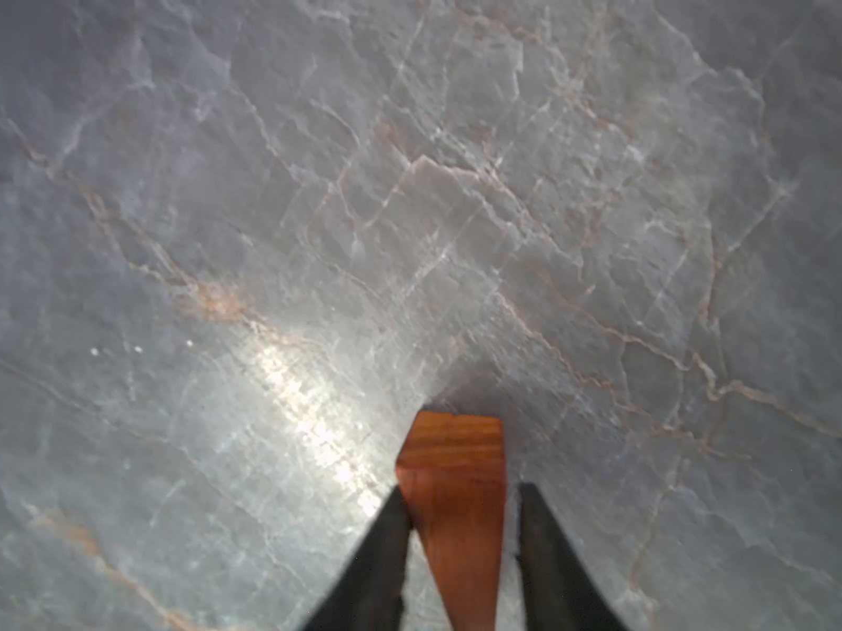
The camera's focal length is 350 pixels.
**Question:** Determine the vertical component, in the gripper camera image, of the brown block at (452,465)'s offset from the gripper's pointing line. Measure in cm.
**Answer:** up: 1.9 centimetres

**Question:** please estimate depth for the brown block
Measure in cm.
**Answer:** 8.4 centimetres

